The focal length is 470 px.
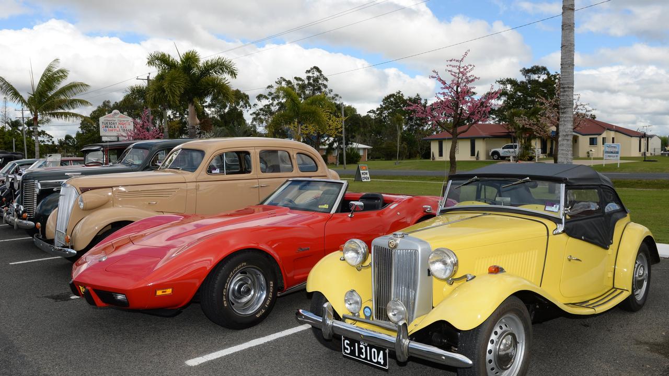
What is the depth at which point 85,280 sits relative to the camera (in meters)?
4.42

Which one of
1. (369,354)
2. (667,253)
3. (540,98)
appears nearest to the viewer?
(369,354)

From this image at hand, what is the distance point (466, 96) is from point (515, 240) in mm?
19048

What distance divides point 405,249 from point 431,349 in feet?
2.49

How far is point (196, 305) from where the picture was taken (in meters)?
5.61

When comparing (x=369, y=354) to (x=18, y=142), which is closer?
(x=369, y=354)

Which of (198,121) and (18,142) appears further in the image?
(18,142)

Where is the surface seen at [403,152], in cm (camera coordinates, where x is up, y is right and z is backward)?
(484, 936, -6391)

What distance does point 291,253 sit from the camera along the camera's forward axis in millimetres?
5102

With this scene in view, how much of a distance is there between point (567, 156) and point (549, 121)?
86.2ft

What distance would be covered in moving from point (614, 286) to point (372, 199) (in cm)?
300

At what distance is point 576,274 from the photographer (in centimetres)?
438

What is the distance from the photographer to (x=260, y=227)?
4961 millimetres

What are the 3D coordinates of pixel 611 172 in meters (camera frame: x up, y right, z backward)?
(0.95, 16.44, -28.09)

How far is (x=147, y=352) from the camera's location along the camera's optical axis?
4199 mm

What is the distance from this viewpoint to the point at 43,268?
7.56 m

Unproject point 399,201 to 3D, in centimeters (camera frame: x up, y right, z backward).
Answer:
(-19, 90, -657)

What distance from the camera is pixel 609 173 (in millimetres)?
26781

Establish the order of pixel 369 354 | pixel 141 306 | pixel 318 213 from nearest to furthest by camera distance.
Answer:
pixel 369 354 < pixel 141 306 < pixel 318 213

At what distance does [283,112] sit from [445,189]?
2614cm

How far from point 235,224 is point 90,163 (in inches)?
417

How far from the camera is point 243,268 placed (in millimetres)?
4641

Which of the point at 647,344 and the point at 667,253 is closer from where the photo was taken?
the point at 647,344
